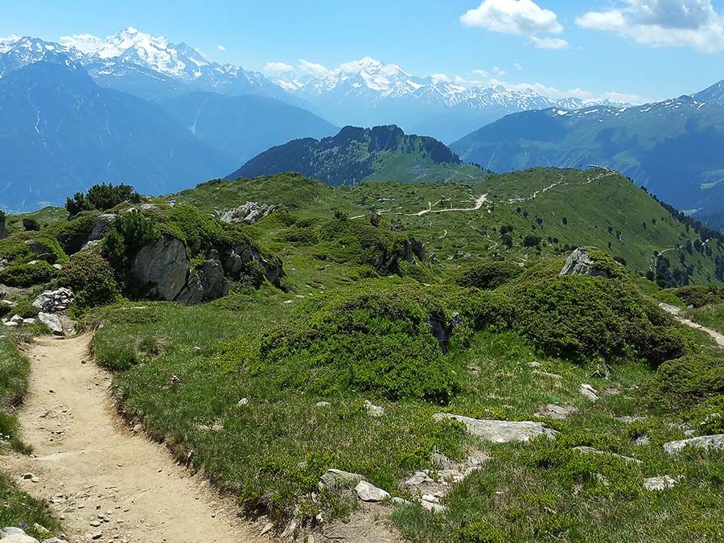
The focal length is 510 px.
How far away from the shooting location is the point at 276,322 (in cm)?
3041

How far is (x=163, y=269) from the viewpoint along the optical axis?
39944 mm

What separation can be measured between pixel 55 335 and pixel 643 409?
2904 cm

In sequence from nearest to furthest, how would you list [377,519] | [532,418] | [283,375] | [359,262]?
[377,519] → [532,418] → [283,375] → [359,262]

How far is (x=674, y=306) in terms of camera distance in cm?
5292

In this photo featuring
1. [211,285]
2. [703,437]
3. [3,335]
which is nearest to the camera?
[703,437]

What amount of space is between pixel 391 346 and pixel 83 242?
34021mm

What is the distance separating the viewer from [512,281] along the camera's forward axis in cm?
4435

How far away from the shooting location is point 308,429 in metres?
14.4

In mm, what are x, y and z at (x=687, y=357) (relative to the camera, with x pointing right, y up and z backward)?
(14243, -3780, -22613)

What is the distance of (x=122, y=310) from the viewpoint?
3117cm

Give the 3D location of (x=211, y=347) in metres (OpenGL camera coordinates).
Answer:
(-7.17, -3.63, -23.87)

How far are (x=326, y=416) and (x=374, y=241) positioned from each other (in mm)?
62475

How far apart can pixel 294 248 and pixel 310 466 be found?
6639 cm

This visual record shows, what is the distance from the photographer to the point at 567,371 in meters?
22.8

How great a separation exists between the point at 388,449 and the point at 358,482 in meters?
1.81

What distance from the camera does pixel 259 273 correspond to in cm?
4941

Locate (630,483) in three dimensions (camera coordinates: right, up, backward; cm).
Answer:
(546, -433, -1049)

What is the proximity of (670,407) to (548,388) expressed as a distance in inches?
164

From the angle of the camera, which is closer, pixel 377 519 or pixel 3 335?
pixel 377 519

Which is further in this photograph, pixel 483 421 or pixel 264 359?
pixel 264 359

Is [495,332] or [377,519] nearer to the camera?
[377,519]

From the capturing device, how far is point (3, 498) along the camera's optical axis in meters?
10.8
